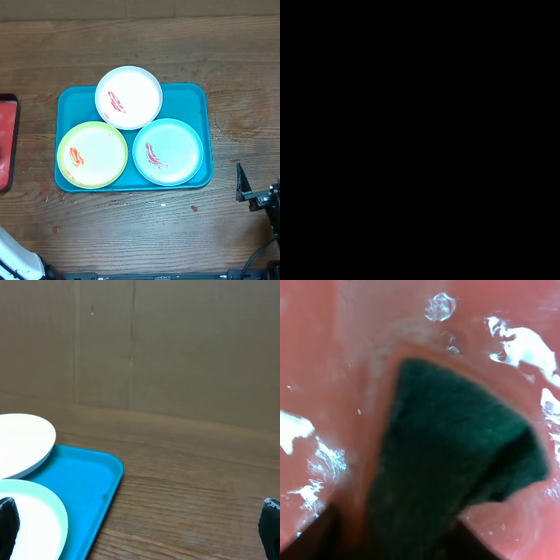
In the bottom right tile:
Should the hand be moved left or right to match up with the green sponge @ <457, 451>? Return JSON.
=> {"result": "right"}
